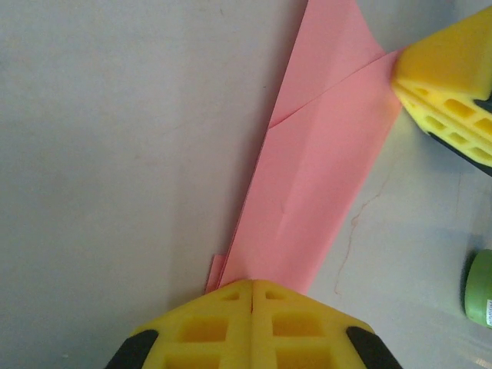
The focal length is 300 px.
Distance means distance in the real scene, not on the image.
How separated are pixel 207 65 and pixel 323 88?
0.151ft

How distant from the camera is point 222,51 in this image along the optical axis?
0.281ft

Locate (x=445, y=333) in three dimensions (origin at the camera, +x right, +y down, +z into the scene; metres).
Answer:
(0.121, 0.091, 0.182)

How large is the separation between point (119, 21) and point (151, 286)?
0.065 meters

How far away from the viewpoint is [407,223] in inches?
5.85

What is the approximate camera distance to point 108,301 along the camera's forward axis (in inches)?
2.81

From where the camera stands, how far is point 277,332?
0.072m

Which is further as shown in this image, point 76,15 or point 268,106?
point 268,106

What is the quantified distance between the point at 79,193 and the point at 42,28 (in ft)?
0.115

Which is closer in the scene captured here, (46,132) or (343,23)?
(46,132)

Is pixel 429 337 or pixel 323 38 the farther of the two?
pixel 429 337

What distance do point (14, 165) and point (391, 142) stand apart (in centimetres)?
13.7

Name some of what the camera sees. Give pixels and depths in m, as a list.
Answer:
- folded layers [315, 183]: 0.109 m

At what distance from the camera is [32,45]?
61mm

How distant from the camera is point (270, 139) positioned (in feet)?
0.315

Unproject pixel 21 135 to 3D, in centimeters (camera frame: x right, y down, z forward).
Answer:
(-4.5, -1.0, 6.1)

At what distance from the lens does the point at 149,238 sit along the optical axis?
76 millimetres

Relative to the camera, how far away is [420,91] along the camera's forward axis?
0.400 feet
